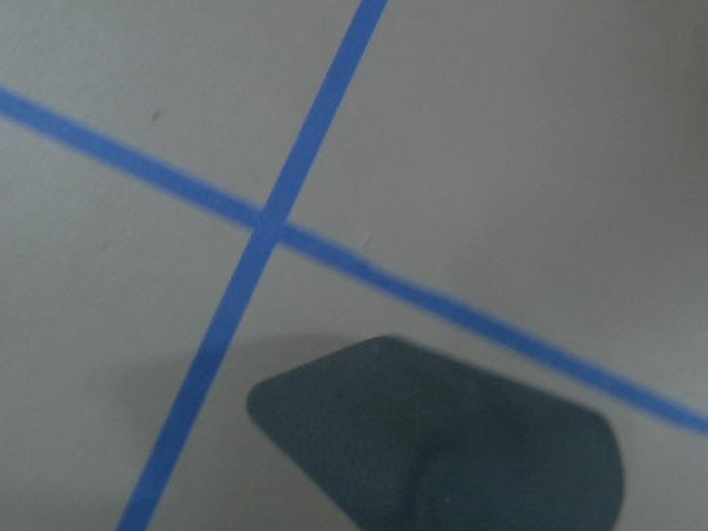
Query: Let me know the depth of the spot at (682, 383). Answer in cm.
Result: 27.3
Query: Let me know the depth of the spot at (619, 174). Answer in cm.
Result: 26.9
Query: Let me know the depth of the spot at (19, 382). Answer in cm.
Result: 22.6
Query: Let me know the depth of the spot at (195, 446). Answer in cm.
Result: 23.4
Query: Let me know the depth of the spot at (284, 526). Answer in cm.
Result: 23.8
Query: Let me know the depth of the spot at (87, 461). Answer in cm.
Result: 22.9
